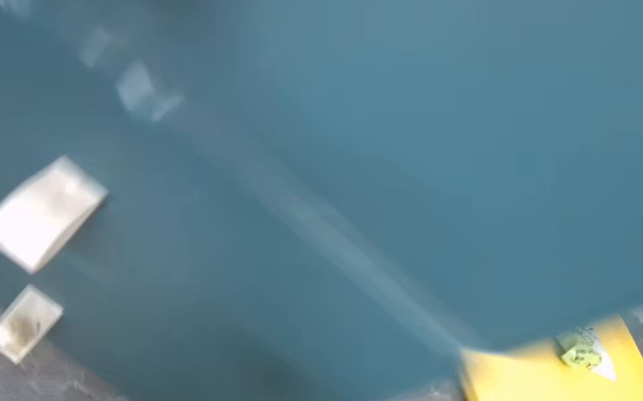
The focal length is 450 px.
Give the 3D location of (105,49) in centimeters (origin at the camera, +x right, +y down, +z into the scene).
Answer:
(-4.0, -2.6, 7.9)

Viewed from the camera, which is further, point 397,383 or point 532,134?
point 397,383

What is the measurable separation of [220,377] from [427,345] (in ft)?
0.238

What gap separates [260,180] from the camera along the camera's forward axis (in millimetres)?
87

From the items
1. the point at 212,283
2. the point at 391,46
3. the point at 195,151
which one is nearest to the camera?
the point at 391,46

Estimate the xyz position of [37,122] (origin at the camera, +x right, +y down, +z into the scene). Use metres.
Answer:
(-0.065, -0.017, 0.094)

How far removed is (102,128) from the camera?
90 mm

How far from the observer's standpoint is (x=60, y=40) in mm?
80

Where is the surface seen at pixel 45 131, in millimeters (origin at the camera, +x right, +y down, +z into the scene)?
(-64, -15, 96)

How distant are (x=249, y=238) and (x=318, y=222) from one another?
0.018m

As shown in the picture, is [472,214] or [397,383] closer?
[472,214]

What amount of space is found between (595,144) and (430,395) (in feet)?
0.900

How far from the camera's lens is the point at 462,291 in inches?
3.51

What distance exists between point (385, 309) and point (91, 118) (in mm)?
73

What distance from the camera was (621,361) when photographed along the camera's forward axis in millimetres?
484

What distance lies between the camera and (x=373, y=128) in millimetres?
74

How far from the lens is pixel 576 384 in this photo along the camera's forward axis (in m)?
0.418

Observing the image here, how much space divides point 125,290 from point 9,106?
5.7cm

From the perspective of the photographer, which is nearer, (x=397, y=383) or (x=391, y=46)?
(x=391, y=46)

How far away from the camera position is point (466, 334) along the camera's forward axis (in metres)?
0.096

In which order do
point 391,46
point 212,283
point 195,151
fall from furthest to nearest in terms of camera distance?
1. point 212,283
2. point 195,151
3. point 391,46

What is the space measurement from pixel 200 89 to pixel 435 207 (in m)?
0.045

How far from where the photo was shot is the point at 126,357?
0.509 ft
